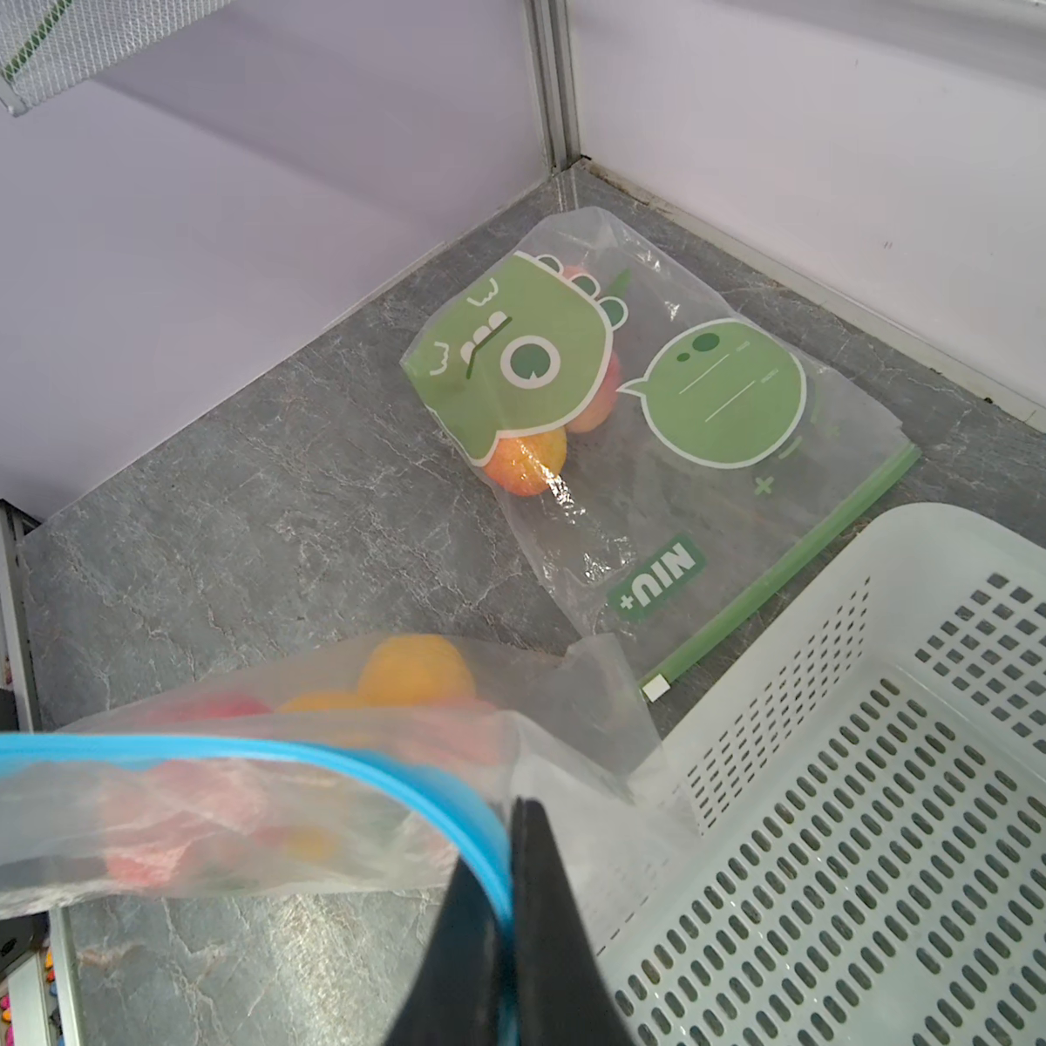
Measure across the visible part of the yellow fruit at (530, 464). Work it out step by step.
Actual size ≈ 6.0 cm
Edges: (486, 473), (565, 458)
Size in the image = √((565 - 486)² + (473 - 458)²) = 80 px
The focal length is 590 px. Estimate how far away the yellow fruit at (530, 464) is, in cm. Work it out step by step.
Depth = focal length × actual size / size in the image = 590 × 6.0 / 80 = 44.2 cm
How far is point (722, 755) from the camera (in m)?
0.282
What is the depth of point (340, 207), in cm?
61.4
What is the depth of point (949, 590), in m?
0.298
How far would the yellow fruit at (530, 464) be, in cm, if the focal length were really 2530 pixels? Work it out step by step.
Depth = focal length × actual size / size in the image = 2530 × 6.0 / 80 = 189.8 cm
